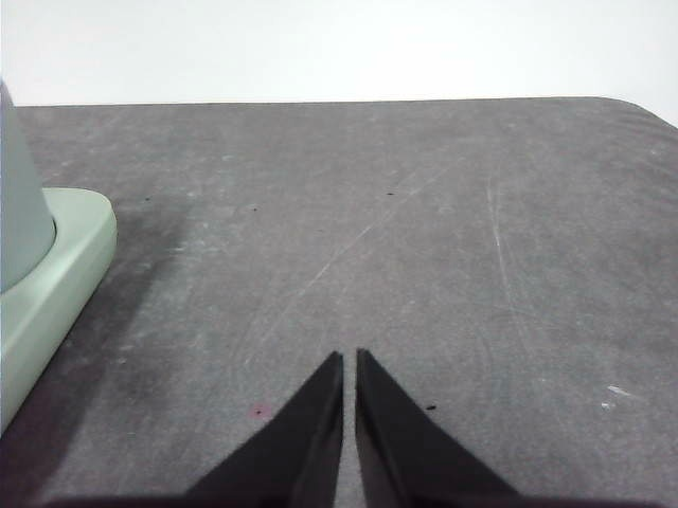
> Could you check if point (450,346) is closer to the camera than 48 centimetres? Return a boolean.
True
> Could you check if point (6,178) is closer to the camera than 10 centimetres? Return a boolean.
False
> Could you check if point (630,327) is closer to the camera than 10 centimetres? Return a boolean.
False
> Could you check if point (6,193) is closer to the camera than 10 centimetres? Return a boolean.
False
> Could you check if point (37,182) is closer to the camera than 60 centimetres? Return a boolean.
True
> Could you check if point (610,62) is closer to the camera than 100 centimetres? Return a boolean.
True
